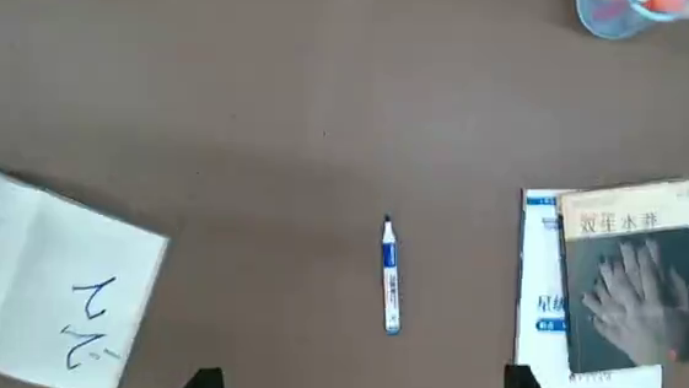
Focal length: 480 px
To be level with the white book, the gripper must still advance 14.9 inches.
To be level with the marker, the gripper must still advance 14.8 inches.
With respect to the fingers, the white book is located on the right.
